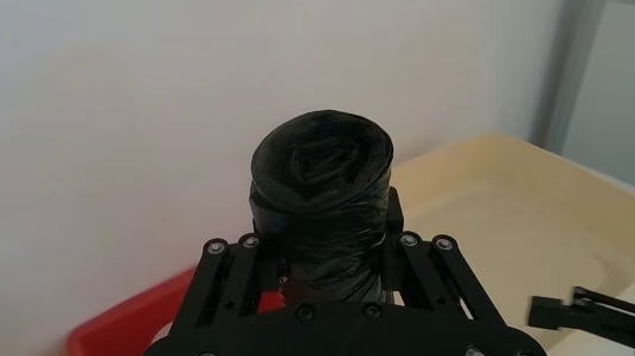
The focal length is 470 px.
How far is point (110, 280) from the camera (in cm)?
39.0
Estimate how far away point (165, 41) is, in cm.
33.6
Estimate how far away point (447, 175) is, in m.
0.605
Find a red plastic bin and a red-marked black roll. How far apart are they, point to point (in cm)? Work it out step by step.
Red plastic bin: pixel (107, 347), depth: about 39.6 cm
Red-marked black roll: pixel (331, 245), depth: about 15.1 cm
Gap in the image plane: about 22.3 cm
Depth gap = 39.6 - 15.1 = 24.5 cm
Distance = sqrt(gap in the image plane^2 + depth gap^2) = sqrt(22.3^2 + 24.5^2) = 33.1 cm
